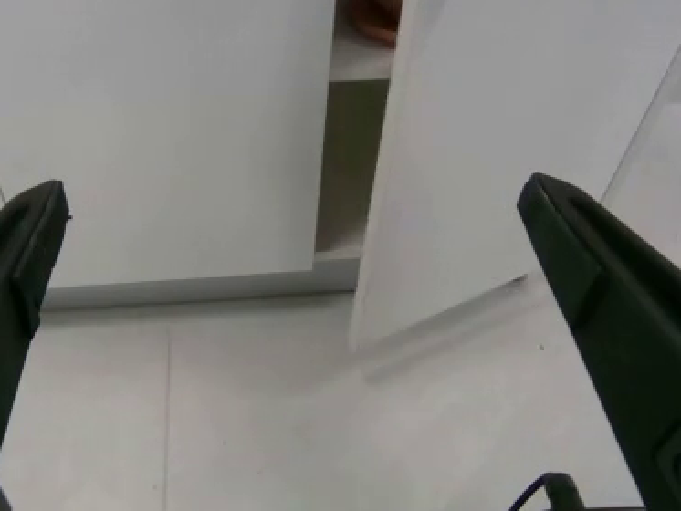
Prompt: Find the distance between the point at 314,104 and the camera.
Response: approximately 64.6cm

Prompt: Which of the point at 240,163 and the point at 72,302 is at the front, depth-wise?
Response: the point at 240,163

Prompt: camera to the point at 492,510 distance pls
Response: approximately 73.9cm

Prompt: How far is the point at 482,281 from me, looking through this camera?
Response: approximately 86.7cm

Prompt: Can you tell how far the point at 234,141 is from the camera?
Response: approximately 65.9cm

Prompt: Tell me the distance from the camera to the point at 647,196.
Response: approximately 121.3cm

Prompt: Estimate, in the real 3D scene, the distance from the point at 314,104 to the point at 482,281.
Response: approximately 37.2cm

